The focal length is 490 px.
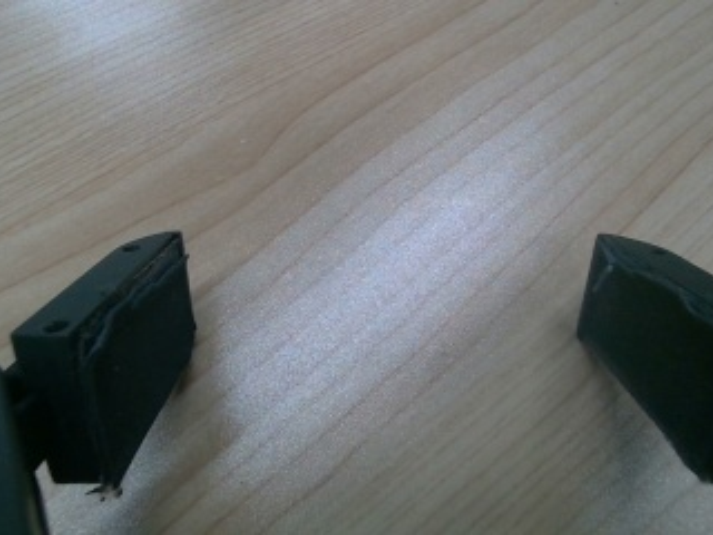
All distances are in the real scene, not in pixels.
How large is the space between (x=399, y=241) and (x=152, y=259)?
0.056 metres

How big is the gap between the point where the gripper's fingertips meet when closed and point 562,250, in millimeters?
39

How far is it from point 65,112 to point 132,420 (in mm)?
94

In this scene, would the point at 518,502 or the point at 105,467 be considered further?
the point at 518,502

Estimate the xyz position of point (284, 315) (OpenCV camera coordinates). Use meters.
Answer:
(-0.016, 0.010, 0.106)

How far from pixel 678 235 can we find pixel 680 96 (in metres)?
0.046

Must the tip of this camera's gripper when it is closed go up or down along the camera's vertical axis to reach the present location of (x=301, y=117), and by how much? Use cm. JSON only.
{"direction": "up", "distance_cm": 4.2}

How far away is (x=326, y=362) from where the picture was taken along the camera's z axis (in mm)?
102

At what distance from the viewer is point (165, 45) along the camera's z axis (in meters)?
0.137

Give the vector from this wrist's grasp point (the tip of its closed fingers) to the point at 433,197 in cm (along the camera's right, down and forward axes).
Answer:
(0.9, -1.9, 0.8)

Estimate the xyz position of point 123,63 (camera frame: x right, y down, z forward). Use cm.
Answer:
(-6.5, -5.7, 13.4)

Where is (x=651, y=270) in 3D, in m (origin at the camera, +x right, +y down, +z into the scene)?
(0.044, 0.000, 0.071)

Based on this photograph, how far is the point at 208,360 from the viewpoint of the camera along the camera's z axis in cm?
10.2

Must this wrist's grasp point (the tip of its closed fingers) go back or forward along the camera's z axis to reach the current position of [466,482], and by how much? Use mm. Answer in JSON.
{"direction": "back", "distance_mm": 18}

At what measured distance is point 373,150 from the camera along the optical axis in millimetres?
124

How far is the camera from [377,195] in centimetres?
11.9

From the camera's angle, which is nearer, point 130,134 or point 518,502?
point 518,502

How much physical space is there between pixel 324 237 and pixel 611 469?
7.7cm

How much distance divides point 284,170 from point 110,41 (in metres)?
0.068

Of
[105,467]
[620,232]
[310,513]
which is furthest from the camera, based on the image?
[620,232]

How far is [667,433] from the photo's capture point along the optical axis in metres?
0.069

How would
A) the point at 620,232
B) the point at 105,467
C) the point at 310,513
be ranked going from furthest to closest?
the point at 620,232, the point at 310,513, the point at 105,467

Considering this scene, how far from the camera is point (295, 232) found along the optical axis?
0.114 meters

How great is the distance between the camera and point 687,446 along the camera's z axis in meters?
0.066

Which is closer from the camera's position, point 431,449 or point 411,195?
point 431,449

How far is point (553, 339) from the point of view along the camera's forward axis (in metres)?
0.106

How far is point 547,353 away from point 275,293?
0.200ft
